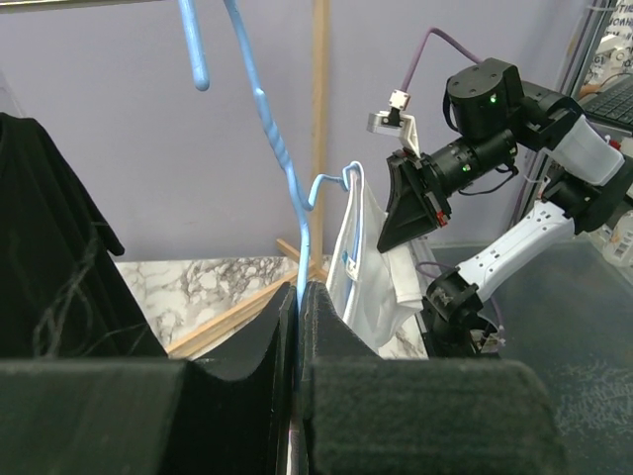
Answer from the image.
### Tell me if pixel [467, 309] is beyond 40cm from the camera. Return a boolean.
true

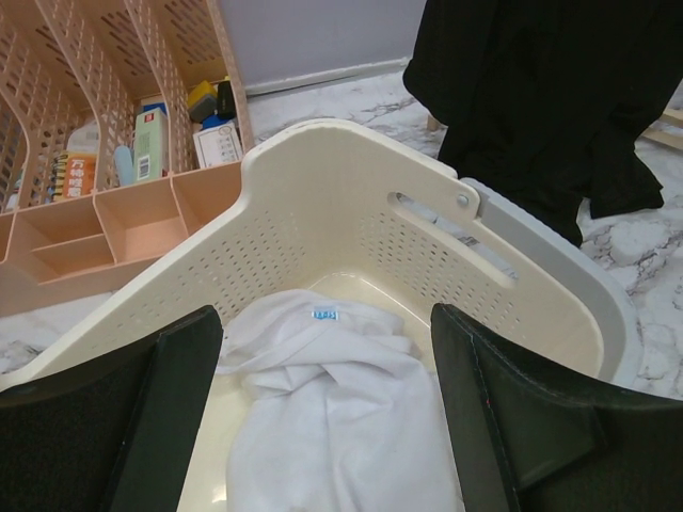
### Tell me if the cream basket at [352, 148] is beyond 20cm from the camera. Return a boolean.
true

